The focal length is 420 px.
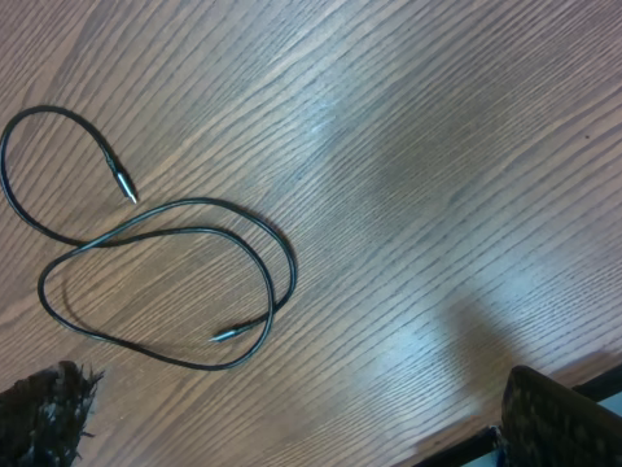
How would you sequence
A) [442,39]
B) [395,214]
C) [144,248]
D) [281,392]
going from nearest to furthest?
[442,39] < [395,214] < [144,248] < [281,392]

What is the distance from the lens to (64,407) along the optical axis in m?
0.084

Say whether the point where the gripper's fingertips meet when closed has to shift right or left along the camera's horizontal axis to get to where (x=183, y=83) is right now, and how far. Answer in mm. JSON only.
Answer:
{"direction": "left", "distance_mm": 98}

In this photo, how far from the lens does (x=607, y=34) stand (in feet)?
0.922

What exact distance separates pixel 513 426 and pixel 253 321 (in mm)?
307

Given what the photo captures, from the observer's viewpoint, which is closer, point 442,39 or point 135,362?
point 442,39

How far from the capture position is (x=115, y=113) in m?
0.340

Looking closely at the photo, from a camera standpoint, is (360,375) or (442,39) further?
(360,375)

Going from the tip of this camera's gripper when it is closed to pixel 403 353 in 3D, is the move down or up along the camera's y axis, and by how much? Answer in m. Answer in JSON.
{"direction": "down", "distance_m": 0.072}

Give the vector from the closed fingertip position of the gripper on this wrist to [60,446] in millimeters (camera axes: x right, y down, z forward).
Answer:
(-48, 9, -12)

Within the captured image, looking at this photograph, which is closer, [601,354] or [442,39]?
[442,39]

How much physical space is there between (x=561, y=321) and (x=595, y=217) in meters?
0.089

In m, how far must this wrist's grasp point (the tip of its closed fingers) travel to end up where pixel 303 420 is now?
0.348

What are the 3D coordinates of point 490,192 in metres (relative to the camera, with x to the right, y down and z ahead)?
(0.136, -0.031, 0.322)

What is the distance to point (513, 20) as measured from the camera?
285 mm

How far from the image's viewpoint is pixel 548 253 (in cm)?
33.0

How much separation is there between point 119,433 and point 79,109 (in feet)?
1.101

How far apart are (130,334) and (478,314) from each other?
1.054ft

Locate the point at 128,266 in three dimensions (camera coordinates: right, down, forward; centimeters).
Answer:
(-16.7, 3.0, 38.2)

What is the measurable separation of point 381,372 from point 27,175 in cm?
36.4

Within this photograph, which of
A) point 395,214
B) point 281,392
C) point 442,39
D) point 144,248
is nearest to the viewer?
point 442,39

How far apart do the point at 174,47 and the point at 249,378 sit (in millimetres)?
297

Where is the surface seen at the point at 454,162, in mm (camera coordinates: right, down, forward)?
(108, -53, 318)

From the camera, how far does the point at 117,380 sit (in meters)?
0.424

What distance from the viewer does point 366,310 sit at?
365mm

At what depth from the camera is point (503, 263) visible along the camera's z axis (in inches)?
13.28

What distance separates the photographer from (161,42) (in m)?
0.318
